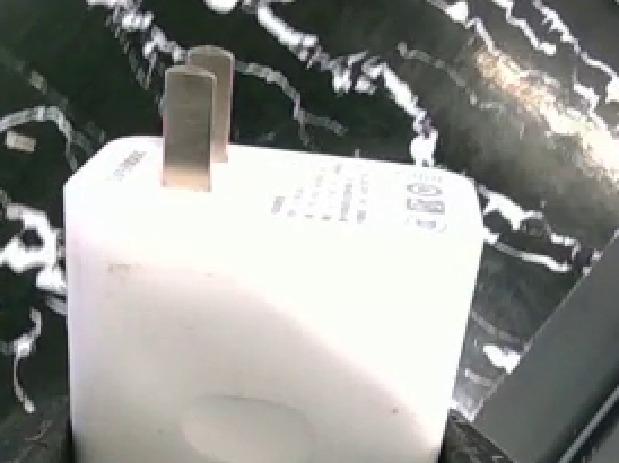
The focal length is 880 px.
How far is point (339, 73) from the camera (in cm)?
33.9
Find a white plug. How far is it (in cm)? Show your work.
Pixel: (269, 301)
Edges: (68, 280), (459, 349)
Apparent size = sqrt((459 - 68)^2 + (349 - 280)^2) = 397 px
Physical size ≈ 5.1 cm
Depth = focal length * physical size / apparent size = 880 * 5.1 / 397 = 11.3 cm
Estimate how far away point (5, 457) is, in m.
0.114
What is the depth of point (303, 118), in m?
0.338
